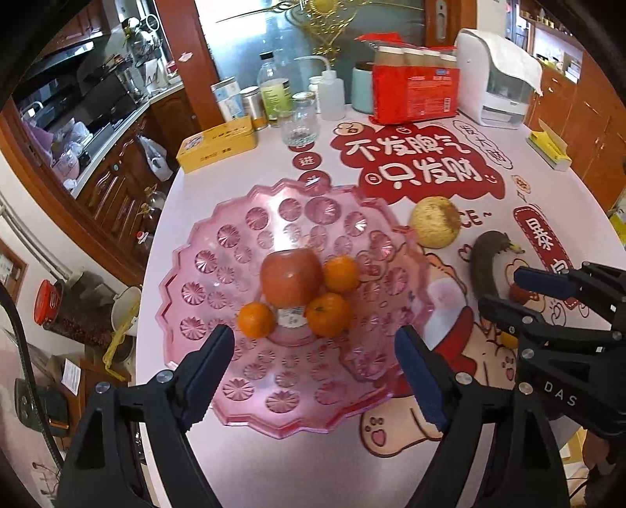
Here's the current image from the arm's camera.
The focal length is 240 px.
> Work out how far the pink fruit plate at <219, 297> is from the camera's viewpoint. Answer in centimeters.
around 26.9 cm
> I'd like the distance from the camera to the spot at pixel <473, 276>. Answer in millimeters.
around 249 mm
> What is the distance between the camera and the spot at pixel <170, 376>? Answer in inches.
around 2.8 in
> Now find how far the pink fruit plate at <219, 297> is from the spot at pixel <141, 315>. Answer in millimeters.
around 157 mm
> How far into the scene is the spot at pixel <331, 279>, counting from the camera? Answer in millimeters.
around 242 mm
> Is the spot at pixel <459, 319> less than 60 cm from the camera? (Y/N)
Y
